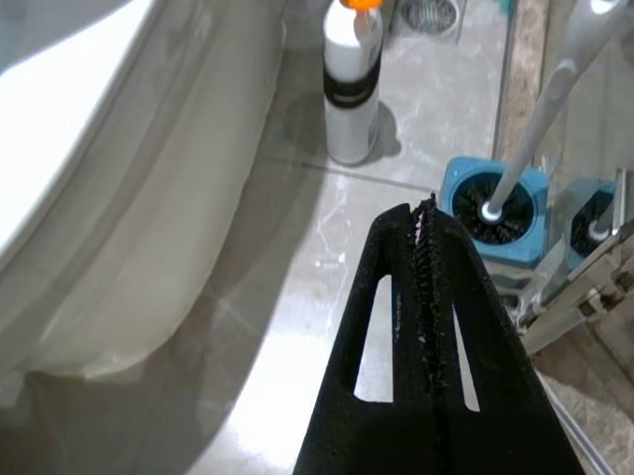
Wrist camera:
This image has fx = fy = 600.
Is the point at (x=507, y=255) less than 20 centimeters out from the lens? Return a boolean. False
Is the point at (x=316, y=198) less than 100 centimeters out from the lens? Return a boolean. True
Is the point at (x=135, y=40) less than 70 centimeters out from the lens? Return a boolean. True
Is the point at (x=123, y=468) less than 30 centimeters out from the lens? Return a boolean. False
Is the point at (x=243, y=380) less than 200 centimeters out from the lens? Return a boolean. True
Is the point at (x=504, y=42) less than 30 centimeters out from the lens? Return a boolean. False
